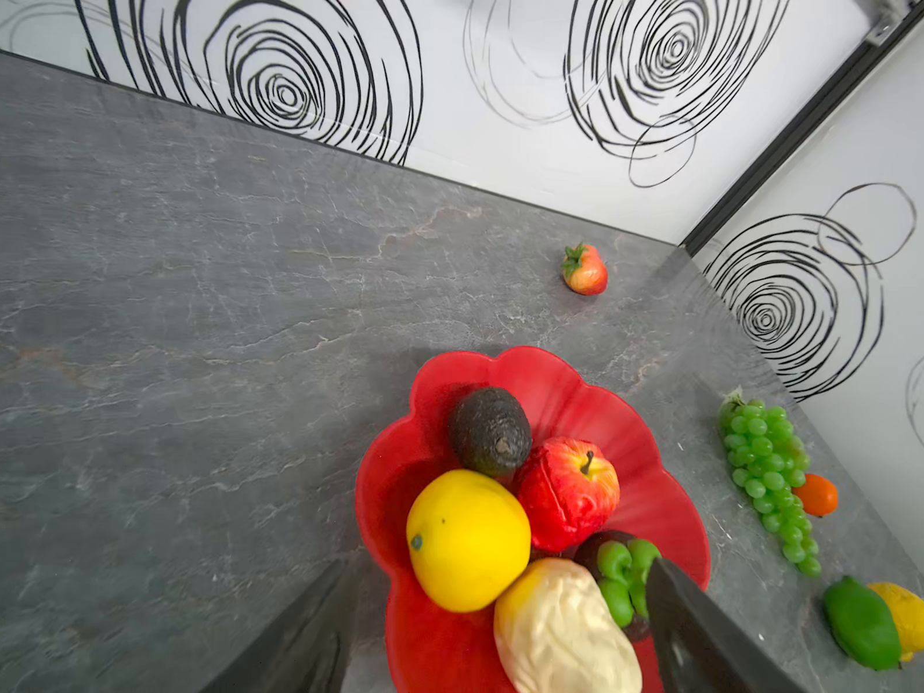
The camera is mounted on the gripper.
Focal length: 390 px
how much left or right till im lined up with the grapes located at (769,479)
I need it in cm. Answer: 28.1 cm right
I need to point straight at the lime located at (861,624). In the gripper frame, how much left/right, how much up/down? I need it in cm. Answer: 32.2 cm right, then 27.0 cm down
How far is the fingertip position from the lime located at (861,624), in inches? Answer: Approximately 17.5 in
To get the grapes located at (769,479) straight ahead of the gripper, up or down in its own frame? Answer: Down
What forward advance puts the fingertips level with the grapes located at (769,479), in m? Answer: Approximately 0.244 m
